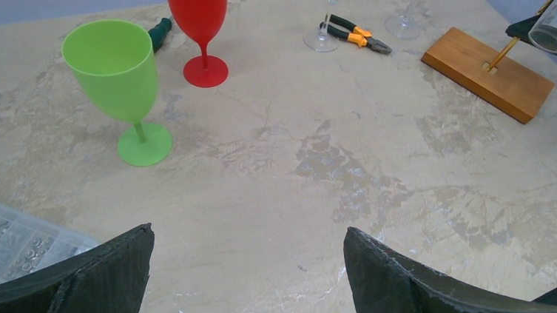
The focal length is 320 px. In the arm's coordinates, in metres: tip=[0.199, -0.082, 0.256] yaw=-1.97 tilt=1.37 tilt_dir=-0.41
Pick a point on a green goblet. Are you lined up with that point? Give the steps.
Green goblet: pixel (107, 44)
Where the gripper would land if it went straight down: (240, 310)
Offset right in the picture ≈ -0.157 m
Offset up in the picture ≈ 0.246 m
Picture right, in the arm's axes = (cos(yaw), sin(yaw)) = (cos(-1.97), sin(-1.97)) = (-0.389, -0.921)
Picture up, in the arm's axes = (-sin(yaw), cos(yaw)) = (0.921, -0.389)
Move = offset right · picture right + offset up · picture up = -0.157 · (-0.389, -0.921) + 0.246 · (0.921, -0.389) = (0.288, 0.049) m
New position = tip + move = (0.199, -0.082) + (0.288, 0.049) = (0.487, -0.033) m
Distance to move = √(0.288² + 0.049²) = 0.292 m
Lined up (within 0.02 m)? 0.292 ≥ 0.02, so no
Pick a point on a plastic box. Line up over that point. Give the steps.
Plastic box: pixel (5, 243)
Where the gripper would land if it went straight down: (240, 310)
Offset right in the picture ≈ -0.247 m
Offset up in the picture ≈ 0.054 m
Picture right, in the arm's axes = (cos(yaw), sin(yaw)) = (cos(-1.97), sin(-1.97)) = (-0.389, -0.921)
Picture up, in the arm's axes = (-sin(yaw), cos(yaw)) = (0.921, -0.389)
Move = offset right · picture right + offset up · picture up = -0.247 · (-0.389, -0.921) + 0.054 · (0.921, -0.389) = (0.146, 0.206) m
New position = tip + move = (0.199, -0.082) + (0.146, 0.206) = (0.345, 0.124) m
Distance to move = √(0.146² + 0.206²) = 0.252 m
Lined up to begin with (within 0.02 m)? 0.252 ≥ 0.02, so no
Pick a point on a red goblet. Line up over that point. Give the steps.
Red goblet: pixel (199, 15)
Where the gripper would land if it went straight down: (240, 310)
Offset right in the picture ≈ -0.069 m
Offset up in the picture ≈ 0.336 m
Picture right, in the arm's axes = (cos(yaw), sin(yaw)) = (cos(-1.97), sin(-1.97)) = (-0.389, -0.921)
Picture up, in the arm's axes = (-sin(yaw), cos(yaw)) = (0.921, -0.389)
Move = offset right · picture right + offset up · picture up = -0.069 · (-0.389, -0.921) + 0.336 · (0.921, -0.389) = (0.336, -0.067) m
New position = tip + move = (0.199, -0.082) + (0.336, -0.067) = (0.535, -0.149) m
Distance to move = √(0.336² + (-0.067)²) = 0.343 m
Lined up to begin with (within 0.02 m)? 0.343 ≥ 0.02, so no
